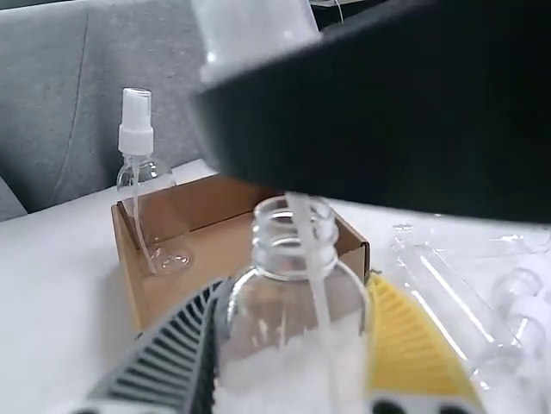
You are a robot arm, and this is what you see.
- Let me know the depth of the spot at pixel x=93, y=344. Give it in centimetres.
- ~26.6 cm
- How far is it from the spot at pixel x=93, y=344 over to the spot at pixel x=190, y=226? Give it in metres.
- ~0.132 m
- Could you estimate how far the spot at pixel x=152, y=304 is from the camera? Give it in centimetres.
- ~29.0 cm
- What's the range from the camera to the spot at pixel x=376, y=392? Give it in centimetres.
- ~7.7 cm
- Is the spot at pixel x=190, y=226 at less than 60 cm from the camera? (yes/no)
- Yes
